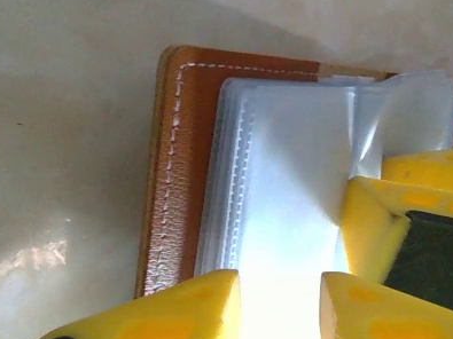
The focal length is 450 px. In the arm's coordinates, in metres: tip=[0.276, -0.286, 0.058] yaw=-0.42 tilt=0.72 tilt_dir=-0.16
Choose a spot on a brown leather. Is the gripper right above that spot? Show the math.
Brown leather: pixel (194, 72)
Going straight down, the gripper lands at: (217, 246)
Offset right in the picture: about 0.000 m
Offset up in the picture: about 0.043 m
Picture right, in the arm's axes = (cos(yaw), sin(yaw)) = (cos(-0.42), sin(-0.42)) = (0.913, -0.408)
Picture up, in the arm's axes = (-sin(yaw), cos(yaw)) = (0.408, 0.913)
Move = offset right * picture right + offset up * picture up = 0.000 * (0.913, -0.408) + 0.043 * (0.408, 0.913) = (0.018, 0.039) m
New position = tip + move = (0.276, -0.286) + (0.018, 0.039) = (0.294, -0.247) m
Length of the move = sqrt(0.018^2 + 0.039^2) = 0.043 m
Lined up (within 0.02 m)? 0.043 >= 0.02, so no
